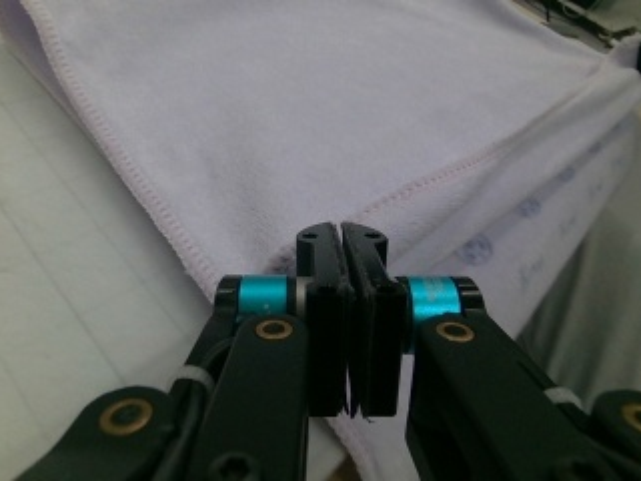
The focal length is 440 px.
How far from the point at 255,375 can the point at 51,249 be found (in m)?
0.100

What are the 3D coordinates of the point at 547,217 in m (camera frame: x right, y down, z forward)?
(0.113, -0.011, 0.223)

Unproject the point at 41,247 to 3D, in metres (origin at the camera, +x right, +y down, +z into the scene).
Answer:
(-0.084, 0.002, 0.126)

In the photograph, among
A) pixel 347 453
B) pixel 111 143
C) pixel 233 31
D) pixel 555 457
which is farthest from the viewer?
pixel 233 31

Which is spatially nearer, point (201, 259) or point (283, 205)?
point (201, 259)

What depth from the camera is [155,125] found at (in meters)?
0.163

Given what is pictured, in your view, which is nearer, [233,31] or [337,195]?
[337,195]

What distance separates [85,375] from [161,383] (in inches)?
0.76

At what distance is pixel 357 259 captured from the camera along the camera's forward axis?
0.091 meters

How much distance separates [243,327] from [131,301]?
0.070m

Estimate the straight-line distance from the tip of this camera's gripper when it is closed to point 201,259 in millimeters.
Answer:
37

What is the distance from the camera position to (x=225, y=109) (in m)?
0.181

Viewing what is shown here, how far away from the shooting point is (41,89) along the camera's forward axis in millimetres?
167

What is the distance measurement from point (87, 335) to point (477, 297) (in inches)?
3.91

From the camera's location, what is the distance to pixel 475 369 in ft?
0.210

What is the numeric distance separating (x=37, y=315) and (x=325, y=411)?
0.085m

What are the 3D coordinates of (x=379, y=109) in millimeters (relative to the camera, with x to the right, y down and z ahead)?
(29, -65, 217)

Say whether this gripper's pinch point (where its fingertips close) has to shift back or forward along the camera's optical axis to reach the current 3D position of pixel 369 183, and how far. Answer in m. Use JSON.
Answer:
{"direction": "forward", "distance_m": 0.064}

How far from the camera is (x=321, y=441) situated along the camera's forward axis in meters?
0.096

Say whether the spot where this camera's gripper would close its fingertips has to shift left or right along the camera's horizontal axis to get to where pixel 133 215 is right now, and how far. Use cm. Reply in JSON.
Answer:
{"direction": "left", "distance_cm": 6.5}

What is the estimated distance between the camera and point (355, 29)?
26.9 cm

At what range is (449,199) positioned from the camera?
17.3cm

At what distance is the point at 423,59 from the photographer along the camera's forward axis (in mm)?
269

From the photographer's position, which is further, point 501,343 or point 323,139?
point 323,139

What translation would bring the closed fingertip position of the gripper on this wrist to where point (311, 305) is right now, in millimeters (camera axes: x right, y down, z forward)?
(-4, 4, -34)

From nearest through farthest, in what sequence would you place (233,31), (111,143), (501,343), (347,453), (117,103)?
(501,343) → (347,453) → (111,143) → (117,103) → (233,31)

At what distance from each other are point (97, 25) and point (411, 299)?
0.184m
